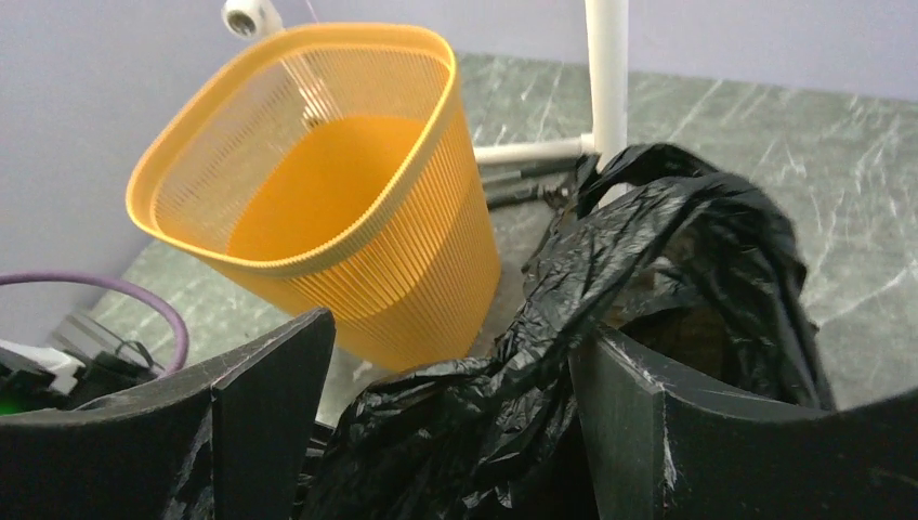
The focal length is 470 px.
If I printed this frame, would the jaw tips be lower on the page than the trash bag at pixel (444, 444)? no
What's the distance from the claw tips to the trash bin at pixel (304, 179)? 43.2 cm
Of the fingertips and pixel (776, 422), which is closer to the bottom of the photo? pixel (776, 422)
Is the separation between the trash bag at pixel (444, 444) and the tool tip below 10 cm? yes
